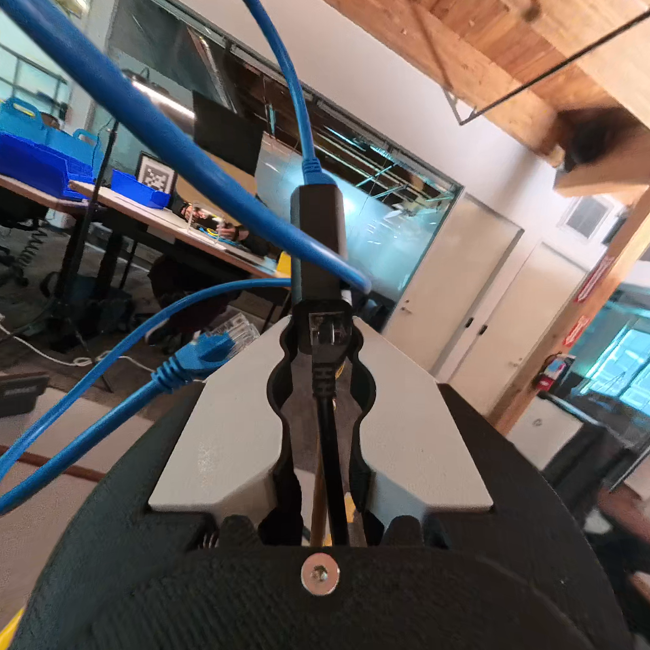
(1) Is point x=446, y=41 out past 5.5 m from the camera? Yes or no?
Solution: No.
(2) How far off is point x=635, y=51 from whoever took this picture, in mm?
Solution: Roughly 2428 mm.
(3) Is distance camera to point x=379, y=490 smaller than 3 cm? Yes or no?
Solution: No.
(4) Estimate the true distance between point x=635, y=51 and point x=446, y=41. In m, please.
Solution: Roughly 1.580 m.
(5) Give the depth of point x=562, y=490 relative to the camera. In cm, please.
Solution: Roughly 146.8 cm.
